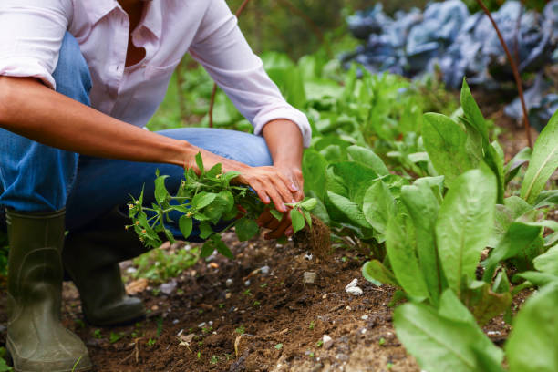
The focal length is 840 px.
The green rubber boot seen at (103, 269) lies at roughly 2.06 meters from the camera.
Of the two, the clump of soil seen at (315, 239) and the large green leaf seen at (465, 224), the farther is the clump of soil.
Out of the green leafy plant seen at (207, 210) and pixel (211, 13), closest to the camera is the green leafy plant seen at (207, 210).
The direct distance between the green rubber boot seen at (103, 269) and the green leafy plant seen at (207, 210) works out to 0.57 meters.
